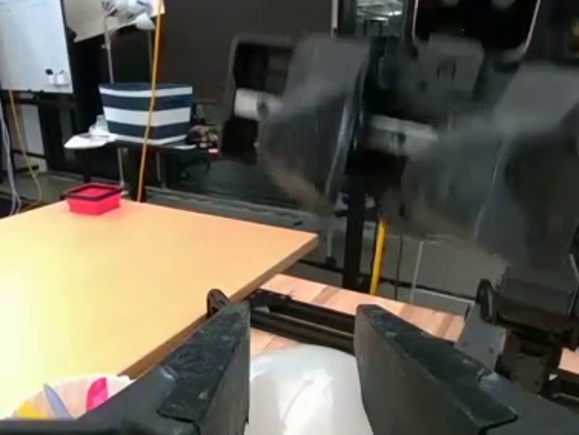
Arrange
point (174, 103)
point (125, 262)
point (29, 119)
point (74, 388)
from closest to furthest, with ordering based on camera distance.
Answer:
point (74, 388) < point (125, 262) < point (174, 103) < point (29, 119)

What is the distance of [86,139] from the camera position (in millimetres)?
2560

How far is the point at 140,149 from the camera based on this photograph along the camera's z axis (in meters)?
2.457

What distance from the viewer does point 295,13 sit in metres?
2.841

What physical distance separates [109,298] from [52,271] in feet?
0.621

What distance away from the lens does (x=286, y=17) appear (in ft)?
9.362

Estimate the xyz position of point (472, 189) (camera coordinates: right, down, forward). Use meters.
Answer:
(0.049, -0.007, 0.139)

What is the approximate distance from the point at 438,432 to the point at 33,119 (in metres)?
4.182

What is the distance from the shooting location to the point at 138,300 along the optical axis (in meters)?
0.816

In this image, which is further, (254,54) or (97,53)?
(97,53)

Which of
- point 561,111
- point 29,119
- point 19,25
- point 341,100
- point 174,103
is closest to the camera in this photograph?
point 561,111

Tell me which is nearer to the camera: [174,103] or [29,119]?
[174,103]

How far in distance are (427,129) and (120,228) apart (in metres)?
1.098

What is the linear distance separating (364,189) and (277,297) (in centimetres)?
62.3

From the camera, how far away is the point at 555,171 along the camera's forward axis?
0.518 feet

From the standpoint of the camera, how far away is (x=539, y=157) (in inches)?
6.11

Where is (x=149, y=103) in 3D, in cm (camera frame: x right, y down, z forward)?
(-67.3, -54.3, 235.4)

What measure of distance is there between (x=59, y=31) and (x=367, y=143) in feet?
11.811

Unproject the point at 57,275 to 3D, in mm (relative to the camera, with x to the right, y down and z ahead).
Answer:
(-437, 110, 895)

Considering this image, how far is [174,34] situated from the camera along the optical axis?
298.1 cm

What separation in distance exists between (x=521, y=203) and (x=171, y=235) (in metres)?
1.053

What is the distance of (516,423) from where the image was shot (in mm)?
58
